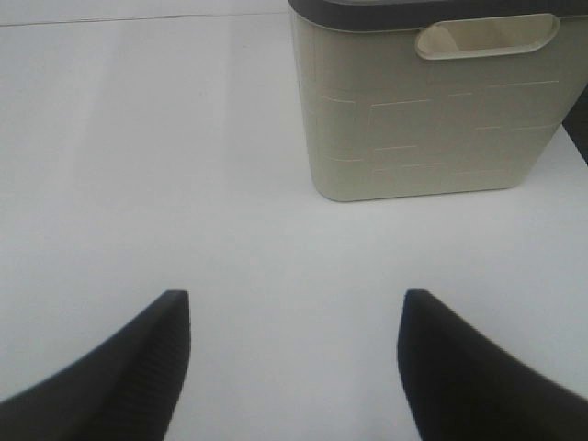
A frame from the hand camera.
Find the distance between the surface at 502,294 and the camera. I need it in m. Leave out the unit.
0.383
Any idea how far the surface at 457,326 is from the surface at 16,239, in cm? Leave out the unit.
44.0
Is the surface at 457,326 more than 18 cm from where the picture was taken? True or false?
False
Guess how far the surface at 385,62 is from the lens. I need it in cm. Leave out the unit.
30.6
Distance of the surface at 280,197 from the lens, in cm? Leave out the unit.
45.5
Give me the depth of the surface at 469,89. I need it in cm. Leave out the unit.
32.9
